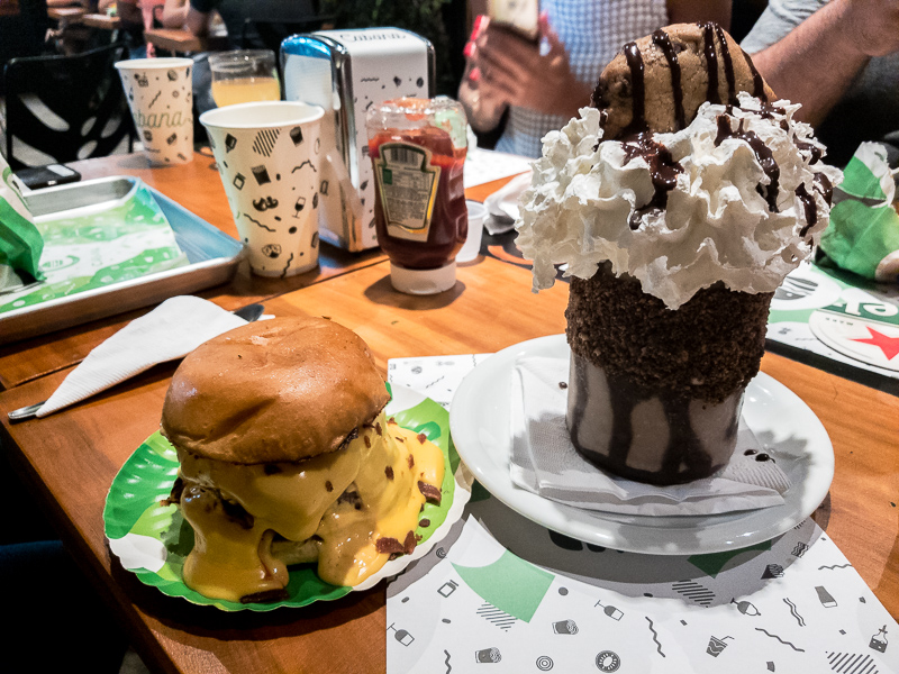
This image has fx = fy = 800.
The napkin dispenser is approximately 0.113 meters in width.
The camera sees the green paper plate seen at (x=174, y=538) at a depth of 0.353 meters.
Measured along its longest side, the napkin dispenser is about 0.168 meters.
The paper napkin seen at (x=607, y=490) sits 0.366 meters from the camera.
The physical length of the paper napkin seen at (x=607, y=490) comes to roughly 0.131 meters.
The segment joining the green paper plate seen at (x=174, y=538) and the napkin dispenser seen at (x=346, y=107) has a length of 0.364 meters.
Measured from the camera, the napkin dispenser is 0.601 meters away.
